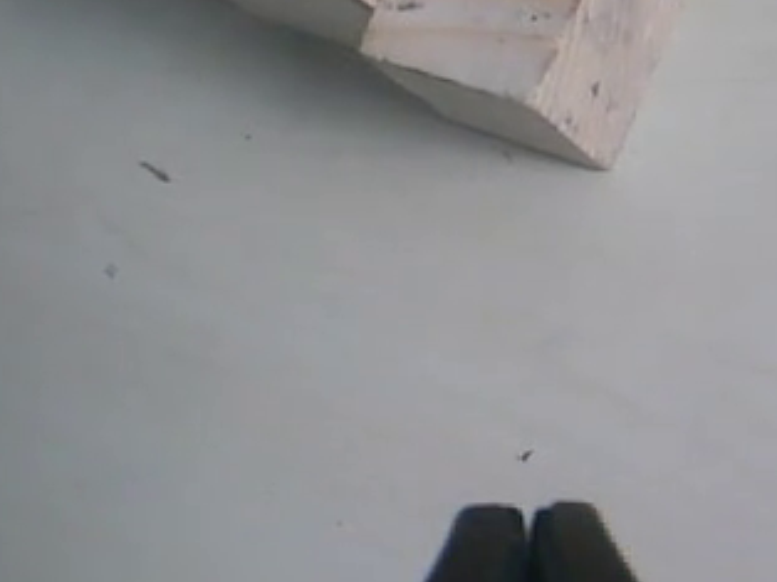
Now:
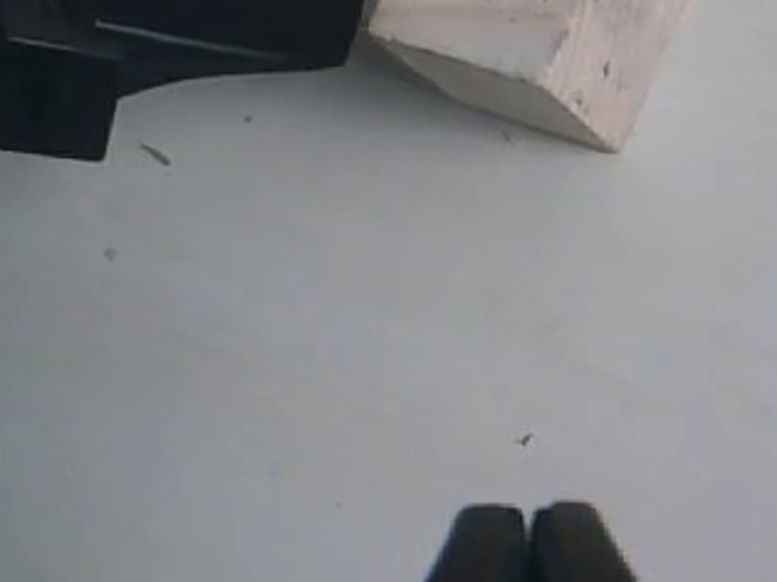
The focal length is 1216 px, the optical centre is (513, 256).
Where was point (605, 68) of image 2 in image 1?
[594, 88]
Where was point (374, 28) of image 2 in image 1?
[366, 48]
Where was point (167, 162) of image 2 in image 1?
[166, 179]
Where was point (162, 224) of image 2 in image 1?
[159, 241]
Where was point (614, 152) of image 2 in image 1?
[605, 170]
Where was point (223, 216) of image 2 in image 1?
[220, 233]
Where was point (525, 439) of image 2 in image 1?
[526, 455]
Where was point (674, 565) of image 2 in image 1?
[662, 581]
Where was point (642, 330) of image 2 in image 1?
[631, 347]
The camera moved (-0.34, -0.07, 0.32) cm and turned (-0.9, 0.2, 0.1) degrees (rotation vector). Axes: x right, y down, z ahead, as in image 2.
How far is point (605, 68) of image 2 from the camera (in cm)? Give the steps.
In image 1: (594, 88)
Lens distortion: small
Without the rotation = (594, 88) rotated by (0.9, -0.2, -0.1) degrees = (590, 68)
Parallax in x = 590 - 605 = -15 px
Pixels from centre = 590 - 513 = 77 px
Depth = (focal length * move right - pixels from centre * move ahead) / parallax = (1216 * (-0.34) - 77 * 0.32) / (-15) = (-413.44 - 24.64) / (-15) = -438.08 / (-15) = 29.2 cm
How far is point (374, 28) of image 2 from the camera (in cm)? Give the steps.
In image 1: (366, 48)
Lens distortion: small
Without the rotation = (366, 48) rotated by (0.9, -0.2, -0.1) degrees = (361, 28)
Parallax in x = 361 - 374 = -13 px
Pixels from centre = 361 - 513 = -152 px
Depth = (focal length * move right - pixels from centre * move ahead) / parallax = (1216 * (-0.34) - (-152) * 0.32) / (-13) = (-413.44 - (-48.64)) / (-13) = -364.8 / (-13) = 28.1 cm
